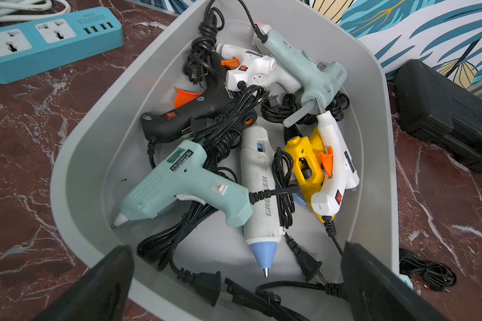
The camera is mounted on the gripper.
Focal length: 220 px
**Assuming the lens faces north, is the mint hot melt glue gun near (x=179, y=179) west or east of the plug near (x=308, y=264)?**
west

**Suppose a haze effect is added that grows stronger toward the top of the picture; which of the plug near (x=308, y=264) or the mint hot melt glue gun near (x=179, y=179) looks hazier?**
the mint hot melt glue gun

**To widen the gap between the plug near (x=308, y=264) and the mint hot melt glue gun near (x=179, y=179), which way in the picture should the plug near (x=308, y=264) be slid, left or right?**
right

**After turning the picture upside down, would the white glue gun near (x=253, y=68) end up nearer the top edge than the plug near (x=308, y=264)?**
no

